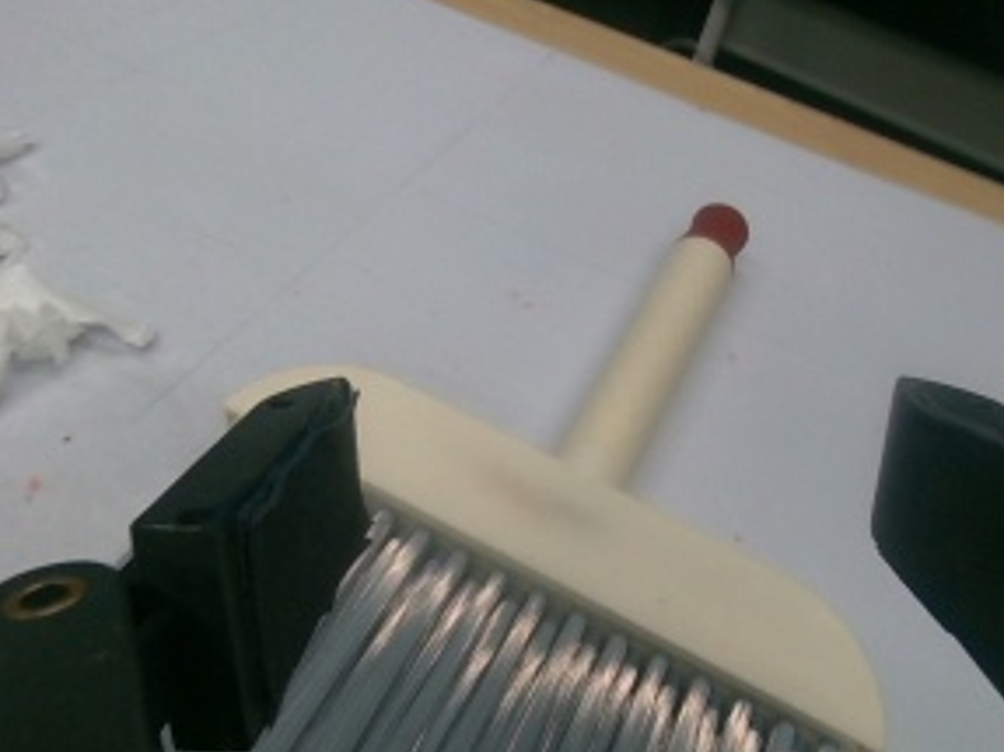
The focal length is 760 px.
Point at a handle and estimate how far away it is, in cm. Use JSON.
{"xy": [617, 417], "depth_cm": 22.7}
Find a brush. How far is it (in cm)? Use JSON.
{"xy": [568, 669], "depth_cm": 16.1}
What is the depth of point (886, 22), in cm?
142.2
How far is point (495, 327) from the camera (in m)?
0.243
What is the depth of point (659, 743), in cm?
15.4
